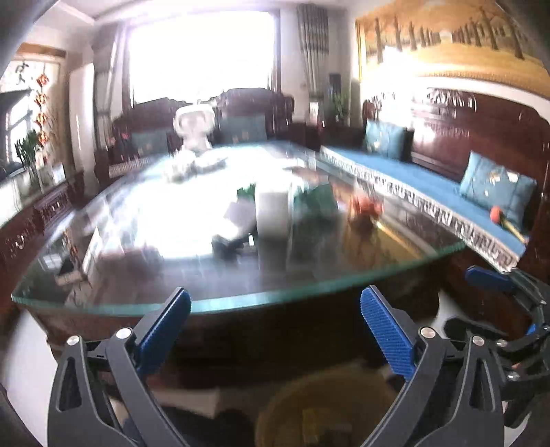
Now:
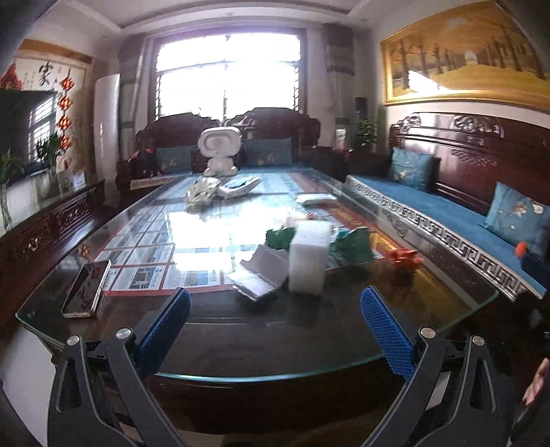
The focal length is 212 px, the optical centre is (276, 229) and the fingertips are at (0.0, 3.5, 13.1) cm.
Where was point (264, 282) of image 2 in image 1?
[236, 229]
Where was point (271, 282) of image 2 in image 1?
[240, 227]
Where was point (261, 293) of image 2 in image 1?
[233, 237]
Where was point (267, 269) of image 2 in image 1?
[238, 218]
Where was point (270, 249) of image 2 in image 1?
[241, 203]
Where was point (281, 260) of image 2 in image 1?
[249, 209]
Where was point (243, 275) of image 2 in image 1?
[217, 227]
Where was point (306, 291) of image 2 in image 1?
[273, 232]
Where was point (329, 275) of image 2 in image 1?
[295, 224]
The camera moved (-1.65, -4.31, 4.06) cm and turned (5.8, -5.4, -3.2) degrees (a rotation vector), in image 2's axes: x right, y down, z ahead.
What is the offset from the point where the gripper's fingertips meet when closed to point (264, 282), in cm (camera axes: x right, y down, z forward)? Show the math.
Match in image 1: (236, 229)
Lens distortion: small
With the camera's turn undone = (236, 229) rotated by (-5.8, 5.4, 3.2) degrees = (256, 249)
Shift in y = 249 - 282 = -33 px
Pixels from centre = 249 - 229 = 20 px
Depth = (focal length · move down - pixels from centre · move ahead) / shift = (212 · (-4.31) - 20 · 4.06) / (-33) = (-913.72 - 81.2) / (-33) = -994.92 / (-33) = 30.1 cm
Right of the camera = (x - centre x) · depth / focal length = (264 - 276) · 30.1 / 212 = -1.7 cm
Down from the camera = (y - centre y) · depth / focal length = (282 - 229) · 30.1 / 212 = 7.5 cm
Offset = (right, down, depth) - fingertips = (-1.7, 7.5, 30.1) - (0.0, 3.5, 13.1) = (-1.7, 4.0, 17.0) cm
Between the fingers? no
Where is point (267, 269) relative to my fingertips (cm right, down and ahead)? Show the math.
Match in image 1: (238, 218)
Lens distortion: small
With the camera's turn undone = (238, 218) rotated by (-5.8, 5.4, 3.2) degrees = (258, 238)
Shift in y = 238 - 269 = -31 px
Pixels from centre = 238 - 229 = 9 px
Depth = (focal length · move down - pixels from centre · move ahead) / shift = (212 · (-4.31) - 9 · 4.06) / (-31) = (-913.72 - 36.54) / (-31) = -950.26 / (-31) = 30.7 cm
Right of the camera = (x - centre x) · depth / focal length = (267 - 276) · 30.7 / 212 = -1.3 cm
Down from the camera = (y - centre y) · depth / focal length = (269 - 229) · 30.7 / 212 = 5.8 cm
Offset = (right, down, depth) - fingertips = (-1.3, 5.8, 30.7) - (0.0, 3.5, 13.1) = (-1.3, 2.3, 17.6) cm
Between the fingers? no
